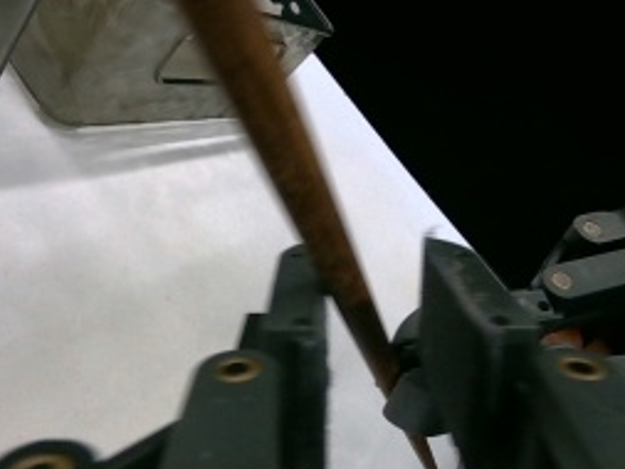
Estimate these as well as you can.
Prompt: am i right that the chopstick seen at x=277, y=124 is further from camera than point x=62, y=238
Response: No.

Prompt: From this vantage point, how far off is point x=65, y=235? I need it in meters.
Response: 0.205 meters.

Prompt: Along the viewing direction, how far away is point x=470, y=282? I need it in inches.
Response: 3.4 inches.

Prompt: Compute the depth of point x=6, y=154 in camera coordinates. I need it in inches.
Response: 8.2 inches.

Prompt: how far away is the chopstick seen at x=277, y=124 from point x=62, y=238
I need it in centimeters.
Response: 16.1 centimeters.

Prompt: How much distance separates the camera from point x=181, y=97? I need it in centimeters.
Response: 26.9 centimeters.

